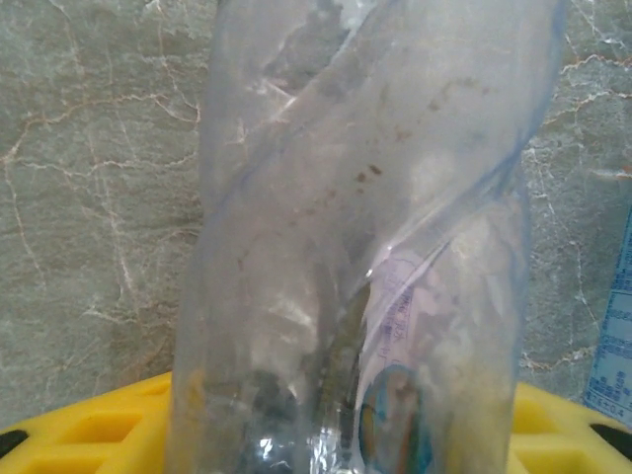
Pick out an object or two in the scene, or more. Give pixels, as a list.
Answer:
- clear bottle (365, 247)

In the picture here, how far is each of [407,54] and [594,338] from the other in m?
0.10

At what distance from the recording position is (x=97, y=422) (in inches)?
2.78

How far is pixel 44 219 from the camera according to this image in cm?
8.7

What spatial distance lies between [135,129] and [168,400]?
6.0 cm

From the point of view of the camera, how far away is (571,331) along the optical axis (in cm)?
11.3

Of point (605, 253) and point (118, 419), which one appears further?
point (605, 253)

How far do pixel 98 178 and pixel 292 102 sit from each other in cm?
4.9

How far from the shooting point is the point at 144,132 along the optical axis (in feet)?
0.30

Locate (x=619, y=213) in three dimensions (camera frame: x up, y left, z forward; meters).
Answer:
(0.007, -0.092, 0.114)

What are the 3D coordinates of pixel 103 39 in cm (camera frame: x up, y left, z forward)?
(4.6, 4.8, 8.8)

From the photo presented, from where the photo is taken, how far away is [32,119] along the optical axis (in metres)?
0.09

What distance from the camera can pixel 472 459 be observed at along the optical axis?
0.189 ft

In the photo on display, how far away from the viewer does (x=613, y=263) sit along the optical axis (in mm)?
115

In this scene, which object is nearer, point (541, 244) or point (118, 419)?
point (118, 419)

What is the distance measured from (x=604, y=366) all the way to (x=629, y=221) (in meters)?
0.04

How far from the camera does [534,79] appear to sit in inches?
4.32

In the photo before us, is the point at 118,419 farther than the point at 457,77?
No
